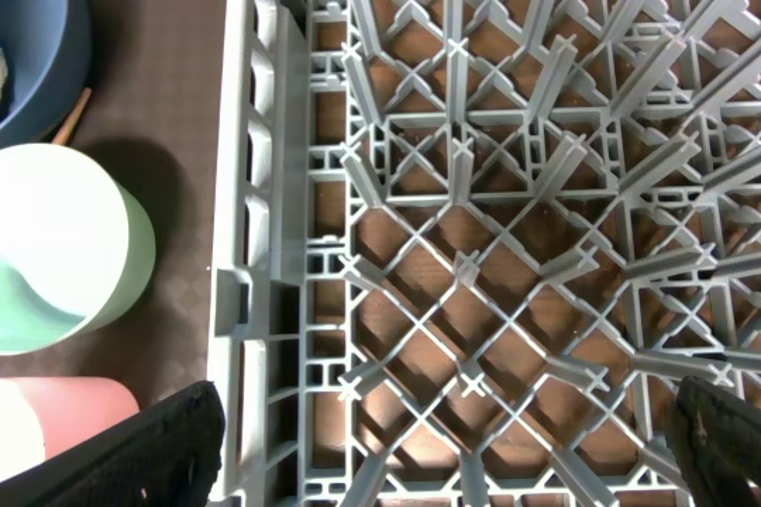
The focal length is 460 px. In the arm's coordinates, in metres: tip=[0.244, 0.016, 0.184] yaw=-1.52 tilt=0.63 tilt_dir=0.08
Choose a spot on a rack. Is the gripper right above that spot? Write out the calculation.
Rack: pixel (457, 268)
Where the gripper would land: (445, 368)
Offset right in the image: about 0.008 m
Offset up in the image: about 0.059 m
Image right, in the arm's axes = (cos(yaw), sin(yaw)) = (cos(-1.52), sin(-1.52)) = (0.051, -0.999)
Image up, in the arm's axes = (-sin(yaw), cos(yaw)) = (0.999, 0.051)
Move = offset right * image right + offset up * image up = 0.008 * (0.051, -0.999) + 0.059 * (0.999, 0.051) = (0.059, -0.005) m
New position = tip + move = (0.244, 0.016) + (0.059, -0.005) = (0.303, 0.011) m
Length of the move = sqrt(0.059^2 + (-0.005)^2) = 0.059 m
Lined up (within 0.02 m)? 0.059 >= 0.02, so no
